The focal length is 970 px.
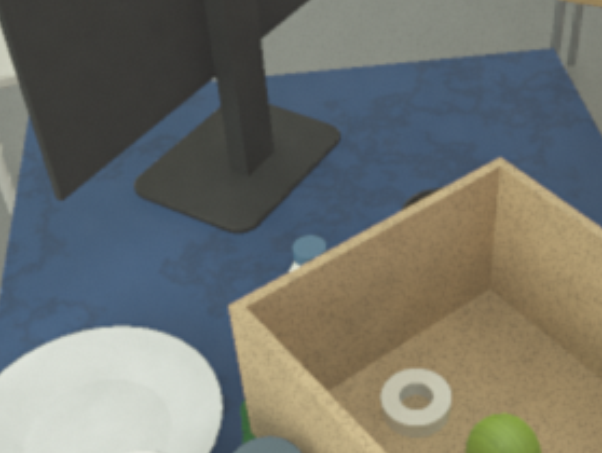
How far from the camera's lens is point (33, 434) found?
0.923m

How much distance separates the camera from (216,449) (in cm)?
89.6

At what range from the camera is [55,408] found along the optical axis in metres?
0.942

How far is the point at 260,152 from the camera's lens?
45.96 inches

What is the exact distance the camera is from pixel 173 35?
1.003 m

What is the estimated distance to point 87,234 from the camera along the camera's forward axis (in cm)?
112.5

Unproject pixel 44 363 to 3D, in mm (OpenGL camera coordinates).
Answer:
(-240, -130, -965)

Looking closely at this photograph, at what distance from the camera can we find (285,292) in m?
0.810

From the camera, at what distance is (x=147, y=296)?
1.046m

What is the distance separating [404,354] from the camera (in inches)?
37.54
